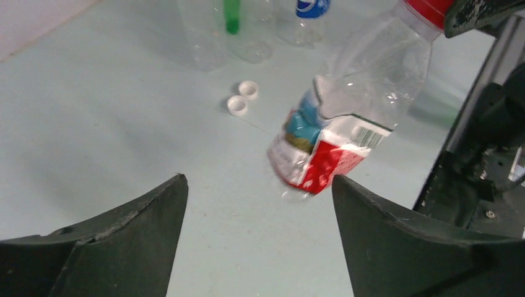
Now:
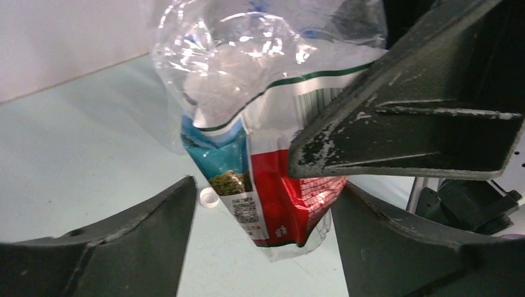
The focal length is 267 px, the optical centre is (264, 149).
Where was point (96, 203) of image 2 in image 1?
[133, 123]
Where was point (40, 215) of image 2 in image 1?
[90, 135]
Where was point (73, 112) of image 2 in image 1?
[100, 39]
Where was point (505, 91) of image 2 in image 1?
out of view
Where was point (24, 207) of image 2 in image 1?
[76, 130]
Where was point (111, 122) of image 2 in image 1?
[135, 45]
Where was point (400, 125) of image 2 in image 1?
moved
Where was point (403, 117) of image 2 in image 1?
moved
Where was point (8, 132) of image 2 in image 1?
[50, 65]
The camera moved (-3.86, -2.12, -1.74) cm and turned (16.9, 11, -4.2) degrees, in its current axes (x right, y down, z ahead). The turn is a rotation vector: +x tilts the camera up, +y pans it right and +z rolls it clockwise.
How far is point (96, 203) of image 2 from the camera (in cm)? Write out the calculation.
Same point in image 1: (133, 123)
Lens distortion: small
Without the rotation = (133, 123) rotated by (-16.9, -11, 4.2) degrees = (59, 191)
Shift in x = 59 - 96 = -37 px
Pixels from centre = 59 - 264 = -205 px
Depth = (focal length × move right - pixels from centre × move ahead) / shift = (267 × (-3.86) - (-205) × (-1.74)) / (-37) = (-1030.62 - 356.7) / (-37) = -1387.32 / (-37) = 37.5 cm
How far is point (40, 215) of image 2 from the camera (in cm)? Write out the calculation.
Same point in image 1: (90, 135)
Lens distortion: small
Without the rotation = (90, 135) rotated by (-16.9, -11, 4.2) degrees = (-2, 202)
Shift in x = -2 - 40 = -42 px
Pixels from centre = -2 - 264 = -266 px
Depth = (focal length × move right - pixels from centre × move ahead) / shift = (267 × (-3.86) - (-266) × (-1.74)) / (-42) = (-1030.62 - 462.84) / (-42) = -1493.46 / (-42) = 35.6 cm
